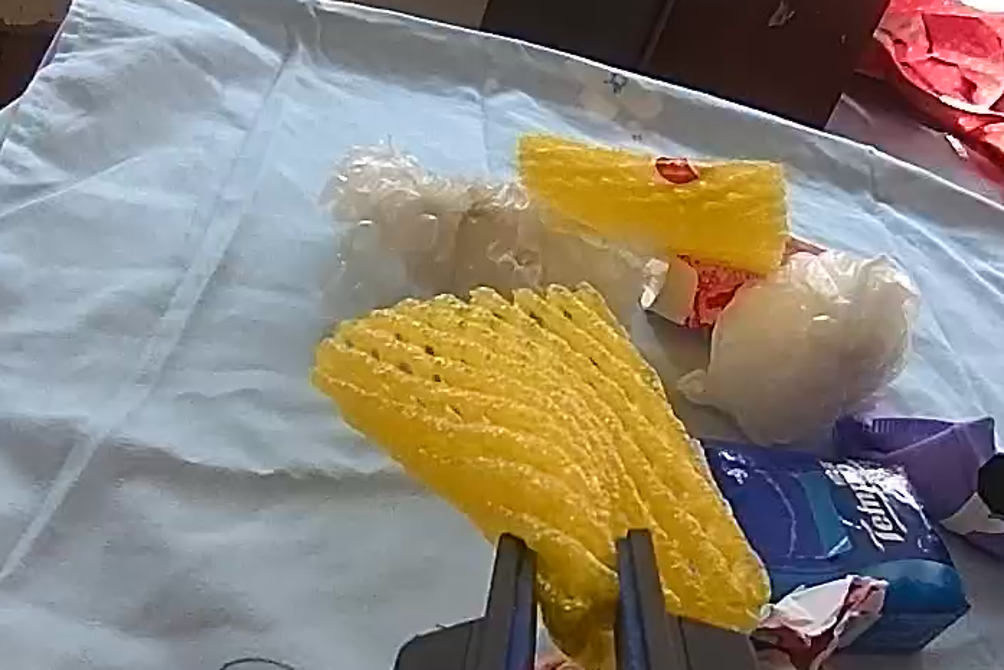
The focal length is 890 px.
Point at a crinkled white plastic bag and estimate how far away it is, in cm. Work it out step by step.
Location: (813, 339)
Endpoints: (732, 419), (891, 260)
Apparent span = sqrt((891 - 732)**2 + (419 - 260)**2) = 225 px
True span ~ 6.8 cm
Distance = focal length * true span / apparent span = 890 * 6.8 / 225 = 26.9 cm
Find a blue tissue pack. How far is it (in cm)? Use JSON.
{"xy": [820, 520], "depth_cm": 21.7}
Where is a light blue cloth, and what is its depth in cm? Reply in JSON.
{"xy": [61, 528], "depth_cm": 17.0}
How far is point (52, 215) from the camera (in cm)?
23.7
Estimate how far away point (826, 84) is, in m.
0.72
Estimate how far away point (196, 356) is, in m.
0.22
